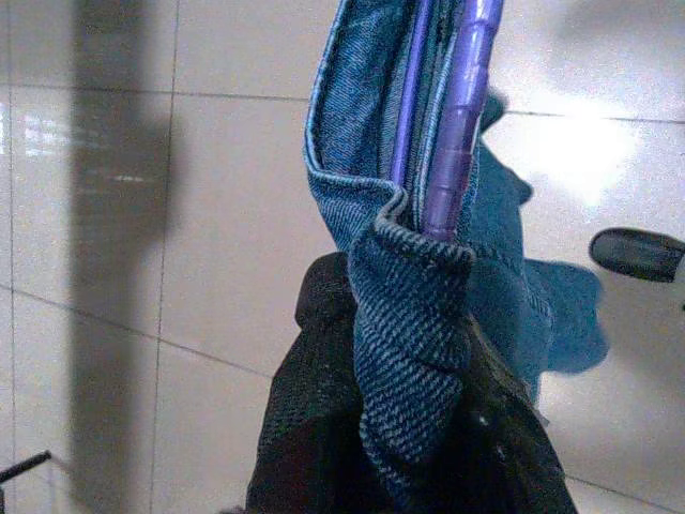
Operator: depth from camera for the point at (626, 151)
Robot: 61 centimeters
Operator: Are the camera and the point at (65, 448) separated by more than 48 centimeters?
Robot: yes
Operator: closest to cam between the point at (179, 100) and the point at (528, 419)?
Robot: the point at (528, 419)
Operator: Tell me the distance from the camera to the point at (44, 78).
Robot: 101 centimeters
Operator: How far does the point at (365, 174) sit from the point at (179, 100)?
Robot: 91 centimeters
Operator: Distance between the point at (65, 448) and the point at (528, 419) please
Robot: 139 centimeters
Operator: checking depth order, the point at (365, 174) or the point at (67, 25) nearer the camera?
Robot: the point at (365, 174)
